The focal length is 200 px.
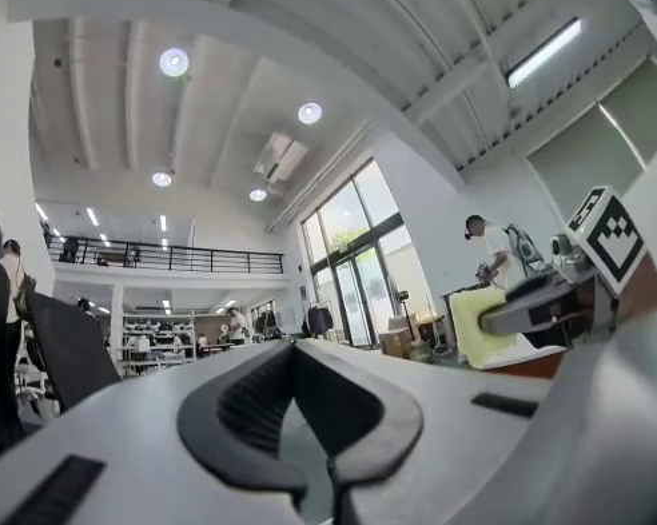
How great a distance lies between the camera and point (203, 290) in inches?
207.36

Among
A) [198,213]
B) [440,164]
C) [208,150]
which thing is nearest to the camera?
[440,164]

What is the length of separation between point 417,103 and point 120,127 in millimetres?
6473

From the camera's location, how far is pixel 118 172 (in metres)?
3.52

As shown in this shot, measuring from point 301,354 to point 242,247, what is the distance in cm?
684.0

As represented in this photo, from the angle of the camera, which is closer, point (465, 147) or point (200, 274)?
point (465, 147)

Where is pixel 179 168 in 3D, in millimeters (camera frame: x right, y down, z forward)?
(-4352, -2767, 4565)

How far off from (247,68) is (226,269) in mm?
5382

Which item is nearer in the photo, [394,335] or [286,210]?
[394,335]

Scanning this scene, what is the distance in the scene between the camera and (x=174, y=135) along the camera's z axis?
364.9 centimetres

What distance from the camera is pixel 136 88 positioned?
2204 mm

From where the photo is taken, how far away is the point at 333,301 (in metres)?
5.79

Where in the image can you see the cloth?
(474, 326)

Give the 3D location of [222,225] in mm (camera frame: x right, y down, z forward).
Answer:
(-3449, -1203, 5903)

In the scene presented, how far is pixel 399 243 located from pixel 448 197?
4.714ft

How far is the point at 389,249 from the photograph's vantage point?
4632 mm

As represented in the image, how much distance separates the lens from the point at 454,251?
3.28 m

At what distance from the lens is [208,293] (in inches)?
217.97
